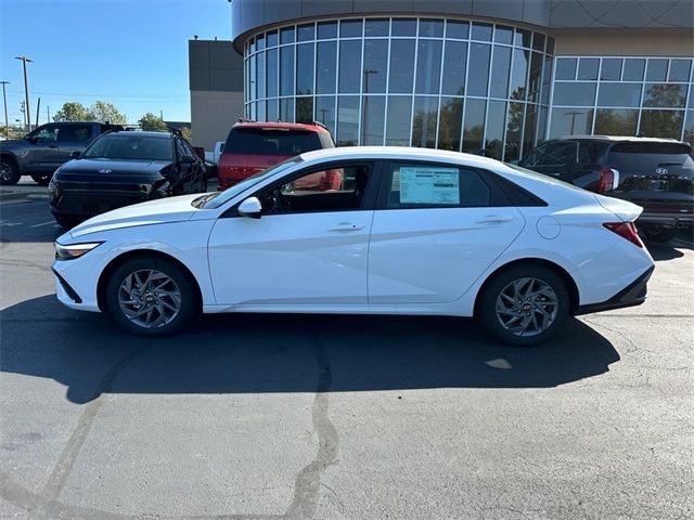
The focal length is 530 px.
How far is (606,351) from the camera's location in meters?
4.51

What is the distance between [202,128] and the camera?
32.0m

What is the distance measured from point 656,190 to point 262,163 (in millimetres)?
6171

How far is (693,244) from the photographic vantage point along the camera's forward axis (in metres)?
9.70

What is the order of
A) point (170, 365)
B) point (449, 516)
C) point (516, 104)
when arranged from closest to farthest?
point (449, 516), point (170, 365), point (516, 104)

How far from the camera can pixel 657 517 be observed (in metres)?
2.50

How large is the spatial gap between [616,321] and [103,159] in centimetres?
781

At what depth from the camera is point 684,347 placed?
15.2ft

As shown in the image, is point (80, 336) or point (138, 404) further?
point (80, 336)

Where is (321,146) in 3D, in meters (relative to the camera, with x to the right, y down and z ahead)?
(-0.42, -1.86, 8.70)

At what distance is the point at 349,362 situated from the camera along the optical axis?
4.14m

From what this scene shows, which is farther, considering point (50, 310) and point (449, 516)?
point (50, 310)

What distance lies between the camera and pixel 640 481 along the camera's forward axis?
2770mm

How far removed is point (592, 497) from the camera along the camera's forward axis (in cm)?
264

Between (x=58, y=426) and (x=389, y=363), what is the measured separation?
2.29 metres

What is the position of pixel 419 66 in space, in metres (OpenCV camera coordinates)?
(2.31, -6.19, 16.95)

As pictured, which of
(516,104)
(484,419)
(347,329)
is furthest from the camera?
(516,104)

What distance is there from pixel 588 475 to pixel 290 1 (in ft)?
57.8

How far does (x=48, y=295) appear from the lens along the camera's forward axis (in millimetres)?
5598

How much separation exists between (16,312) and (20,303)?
0.29 metres

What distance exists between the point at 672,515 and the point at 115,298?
4.06 meters

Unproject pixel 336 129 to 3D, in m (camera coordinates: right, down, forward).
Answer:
(-0.35, -4.43, 17.97)
